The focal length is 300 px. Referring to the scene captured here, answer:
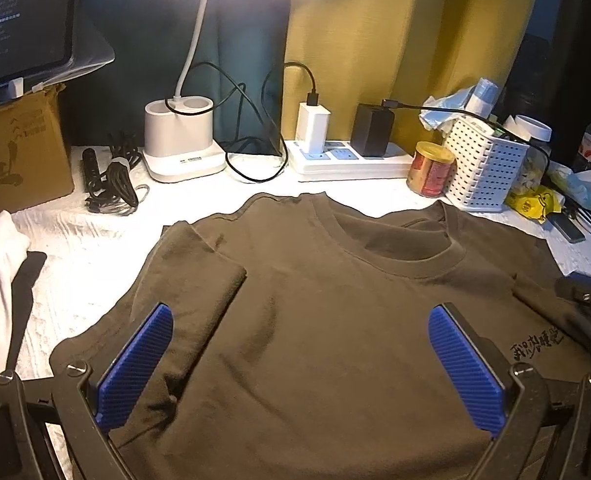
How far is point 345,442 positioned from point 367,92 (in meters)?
0.390

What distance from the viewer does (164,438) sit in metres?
0.133

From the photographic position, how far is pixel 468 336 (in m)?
0.082

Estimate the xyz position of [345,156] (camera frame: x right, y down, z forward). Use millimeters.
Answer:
(66, -109, 381)

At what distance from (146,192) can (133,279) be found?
0.401 ft

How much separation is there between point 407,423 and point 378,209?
0.810 ft

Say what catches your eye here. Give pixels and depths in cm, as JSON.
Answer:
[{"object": "white-covered counter", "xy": [99, 248], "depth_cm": 23.4}, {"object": "brown cotton T-shirt", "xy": [330, 336], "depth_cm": 21.1}]

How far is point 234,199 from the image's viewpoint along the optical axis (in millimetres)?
323

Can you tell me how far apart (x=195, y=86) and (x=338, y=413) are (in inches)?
14.99

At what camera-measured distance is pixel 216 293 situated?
21.3 centimetres

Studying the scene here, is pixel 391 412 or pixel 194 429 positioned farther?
pixel 391 412

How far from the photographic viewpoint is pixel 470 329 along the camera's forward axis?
0.085 metres

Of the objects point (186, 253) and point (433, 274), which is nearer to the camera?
point (186, 253)

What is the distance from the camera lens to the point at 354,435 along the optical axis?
15.6 centimetres

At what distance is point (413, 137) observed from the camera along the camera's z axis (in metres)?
0.420

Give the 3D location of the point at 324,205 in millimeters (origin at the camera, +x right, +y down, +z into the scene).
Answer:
(30, -36, 312)

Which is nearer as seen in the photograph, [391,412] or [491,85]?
[391,412]

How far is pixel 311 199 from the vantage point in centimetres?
31.6
